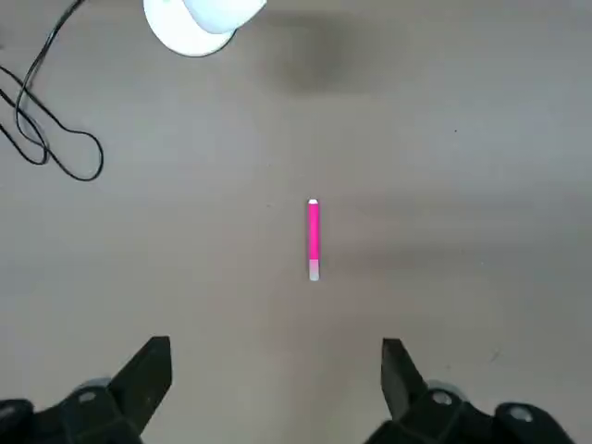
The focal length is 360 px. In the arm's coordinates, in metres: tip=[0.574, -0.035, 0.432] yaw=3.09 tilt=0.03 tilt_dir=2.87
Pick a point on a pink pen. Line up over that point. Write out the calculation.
Pink pen: pixel (313, 239)
Going straight down, the gripper lands at: (289, 223)
Offset right in the picture ≈ 0.038 m
Offset up in the picture ≈ -0.025 m
Picture right, in the arm's axes = (cos(yaw), sin(yaw)) = (cos(3.09), sin(3.09)) = (-0.999, 0.052)
Picture up, in the arm's axes = (-sin(yaw), cos(yaw)) = (-0.052, -0.999)
Move = offset right * picture right + offset up * picture up = 0.038 * (-0.999, 0.052) + (-0.025) * (-0.052, -0.999) = (-0.037, 0.027) m
Goal = tip + move = (0.574, -0.035) + (-0.037, 0.027) = (0.537, -0.008) m
Distance to move = sqrt((-0.037)^2 + 0.027^2) = 0.046 m
Already lined up (within 0.02 m)? 0.046 >= 0.02, so no
